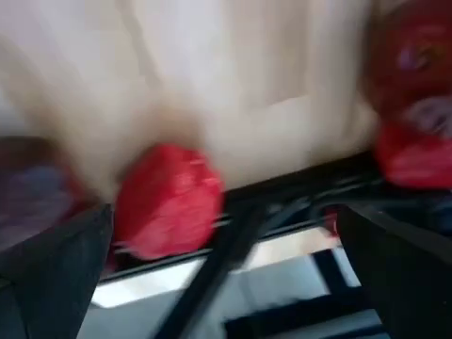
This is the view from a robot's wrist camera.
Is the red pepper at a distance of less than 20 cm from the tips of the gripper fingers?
Yes.
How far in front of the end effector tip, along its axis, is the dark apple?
6.3 cm.
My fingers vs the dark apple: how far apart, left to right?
12.7 cm left.
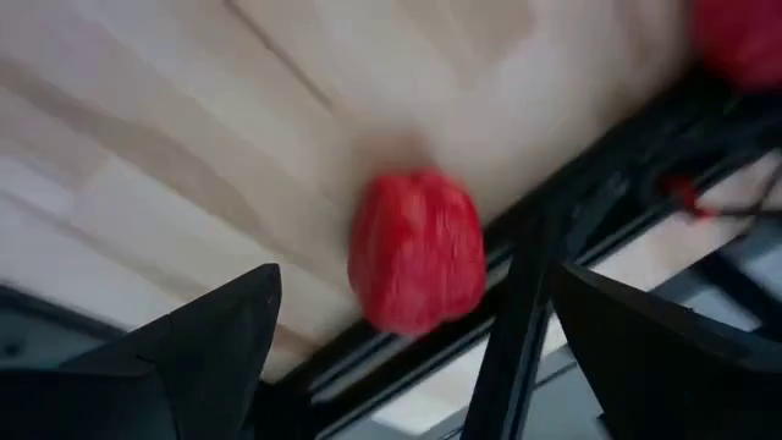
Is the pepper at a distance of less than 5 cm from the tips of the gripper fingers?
No.
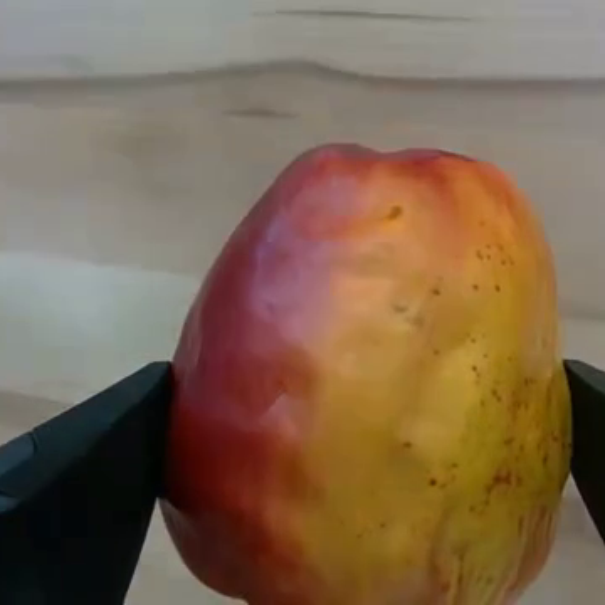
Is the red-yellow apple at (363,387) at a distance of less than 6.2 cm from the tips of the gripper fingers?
Yes.
